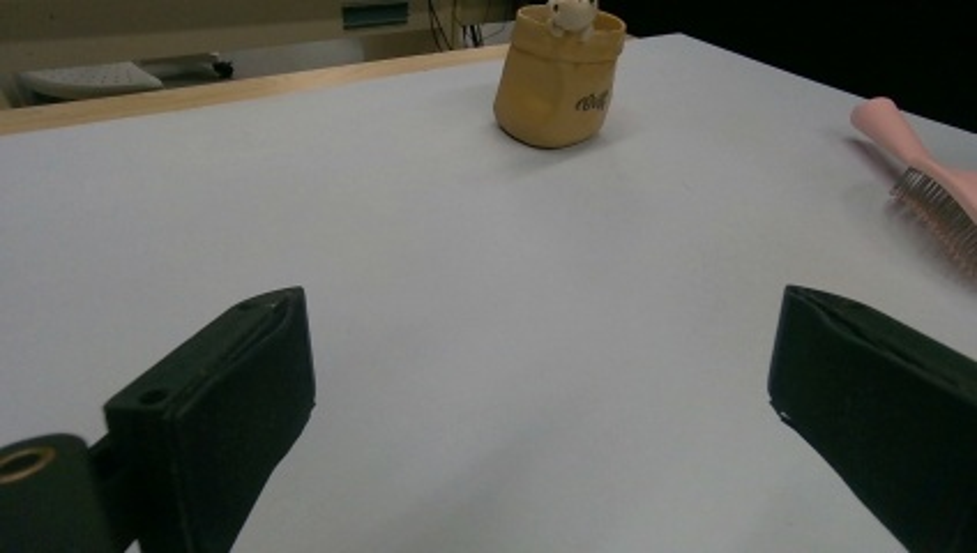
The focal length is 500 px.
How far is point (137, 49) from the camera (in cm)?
116.1
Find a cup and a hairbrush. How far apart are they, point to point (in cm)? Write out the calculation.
Cup: at (558, 77), depth ≈ 31.8 cm
Hairbrush: at (929, 173), depth ≈ 31.7 cm
Offset across the image ≈ 24.5 cm
Depth offset = 31.8 - 31.7 = 0.1 cm
Total distance = √(offset across the image² + depth offset²) = √(24.5² + 0.1²) = 24.5 cm
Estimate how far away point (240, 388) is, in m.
0.068
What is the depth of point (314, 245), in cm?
24.6
